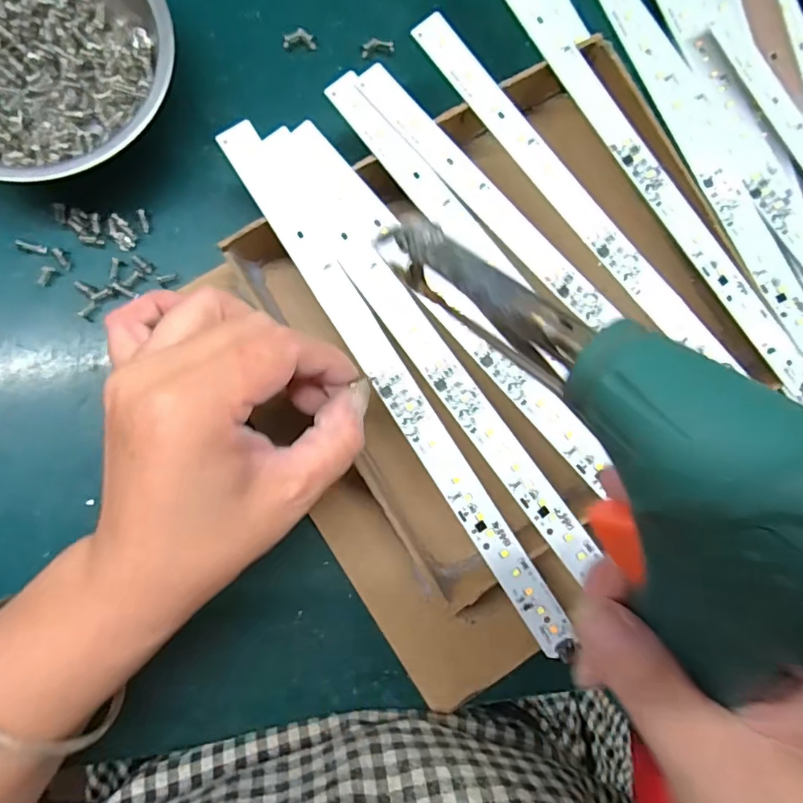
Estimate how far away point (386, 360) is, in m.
0.24
